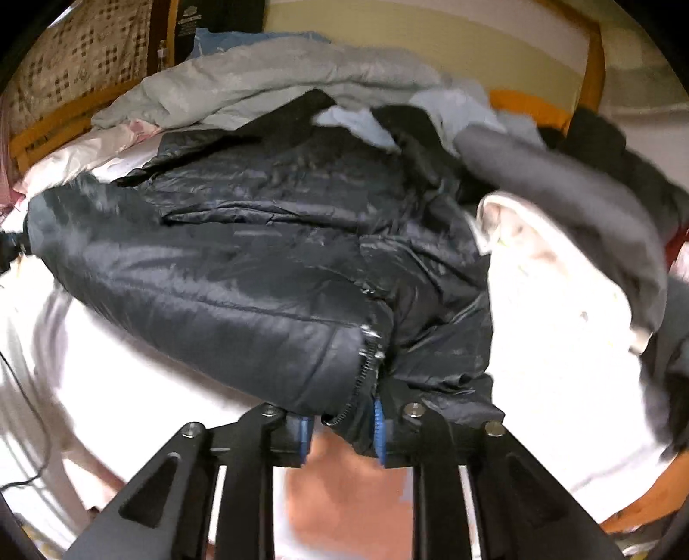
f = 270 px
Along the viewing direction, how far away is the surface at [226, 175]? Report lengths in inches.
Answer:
13.0 in
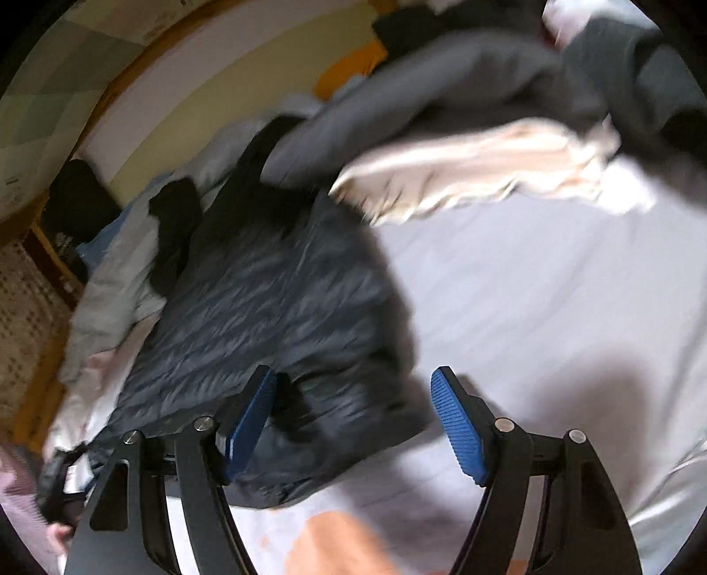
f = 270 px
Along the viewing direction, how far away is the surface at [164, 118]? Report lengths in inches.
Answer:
29.8 in
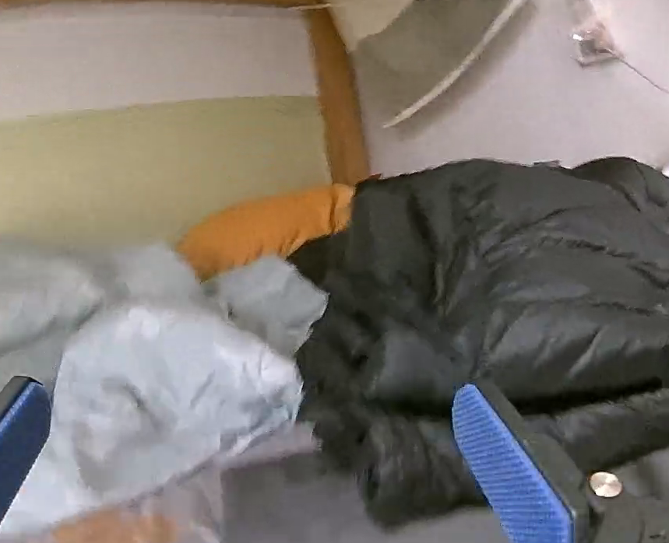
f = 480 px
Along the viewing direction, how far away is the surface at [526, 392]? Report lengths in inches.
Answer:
7.8 in
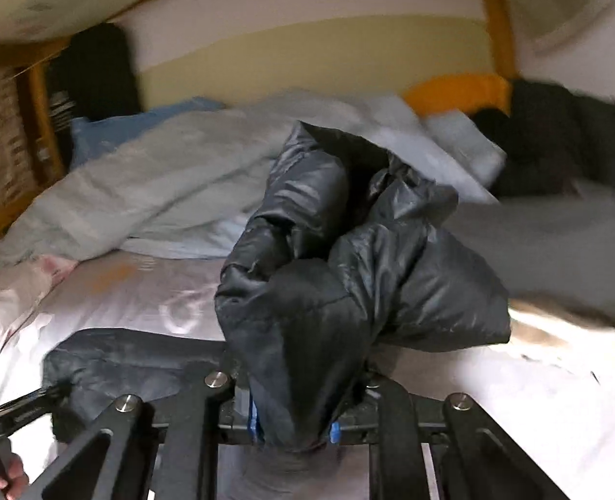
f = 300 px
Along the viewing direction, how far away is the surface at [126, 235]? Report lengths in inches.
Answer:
27.4 in
